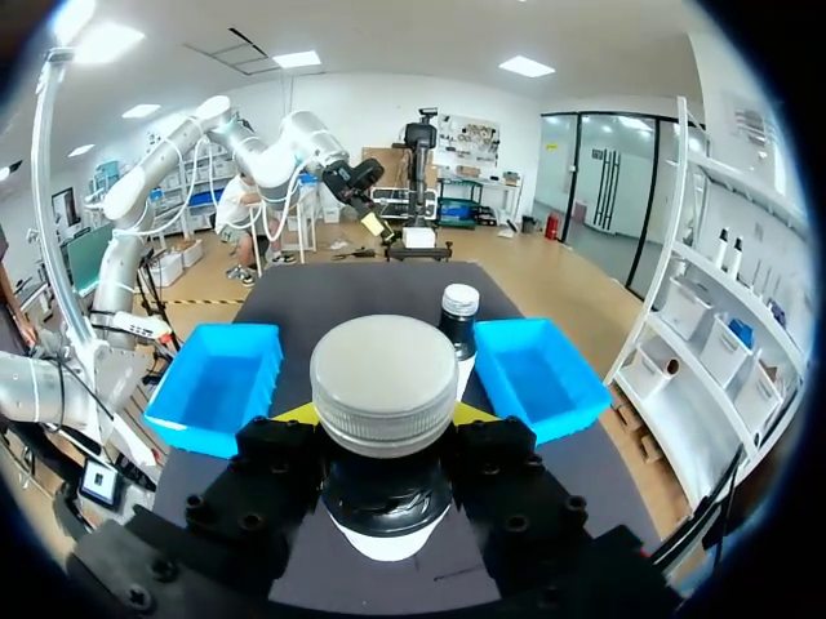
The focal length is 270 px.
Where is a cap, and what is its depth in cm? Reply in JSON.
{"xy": [382, 370], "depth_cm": 7.2}
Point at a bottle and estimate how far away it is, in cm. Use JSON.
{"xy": [460, 299], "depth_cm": 28.3}
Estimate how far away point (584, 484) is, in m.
0.247
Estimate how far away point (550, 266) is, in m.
2.901
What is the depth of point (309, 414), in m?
0.093
